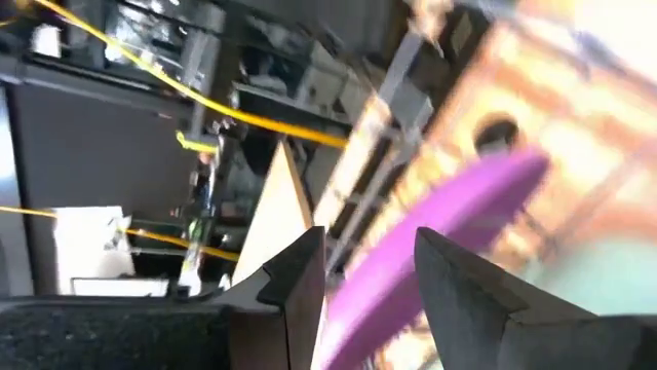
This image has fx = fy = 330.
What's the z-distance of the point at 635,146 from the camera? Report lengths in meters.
0.240 m
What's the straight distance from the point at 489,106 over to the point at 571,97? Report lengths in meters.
0.084 m
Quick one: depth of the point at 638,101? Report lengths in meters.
0.244 m
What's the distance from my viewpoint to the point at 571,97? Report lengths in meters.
0.286 m
